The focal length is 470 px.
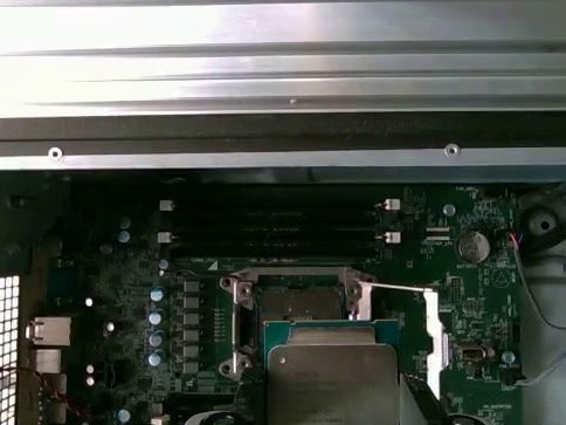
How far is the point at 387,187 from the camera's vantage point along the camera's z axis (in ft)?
0.992

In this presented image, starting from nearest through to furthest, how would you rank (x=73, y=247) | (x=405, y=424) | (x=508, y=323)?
(x=405, y=424), (x=508, y=323), (x=73, y=247)

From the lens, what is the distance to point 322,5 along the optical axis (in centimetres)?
33.2

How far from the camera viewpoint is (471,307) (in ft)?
0.973

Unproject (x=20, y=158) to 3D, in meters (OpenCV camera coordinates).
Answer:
(-0.092, -0.019, 0.165)

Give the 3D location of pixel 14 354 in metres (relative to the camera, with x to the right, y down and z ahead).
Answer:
(-0.157, 0.083, 0.277)

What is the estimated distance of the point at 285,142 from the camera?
158mm

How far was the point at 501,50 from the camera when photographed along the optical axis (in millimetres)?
321

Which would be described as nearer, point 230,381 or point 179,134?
point 179,134

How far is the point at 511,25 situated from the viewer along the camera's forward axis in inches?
12.64

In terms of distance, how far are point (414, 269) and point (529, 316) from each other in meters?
0.087

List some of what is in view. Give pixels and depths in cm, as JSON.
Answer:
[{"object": "cpu", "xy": [332, 398], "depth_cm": 15.3}]

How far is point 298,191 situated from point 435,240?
0.095 m

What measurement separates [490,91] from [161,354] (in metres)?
0.287

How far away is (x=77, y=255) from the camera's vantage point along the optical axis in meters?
0.316

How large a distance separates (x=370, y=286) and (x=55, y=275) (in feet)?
0.670

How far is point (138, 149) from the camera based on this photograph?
0.161 m

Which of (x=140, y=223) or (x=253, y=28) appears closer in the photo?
(x=140, y=223)
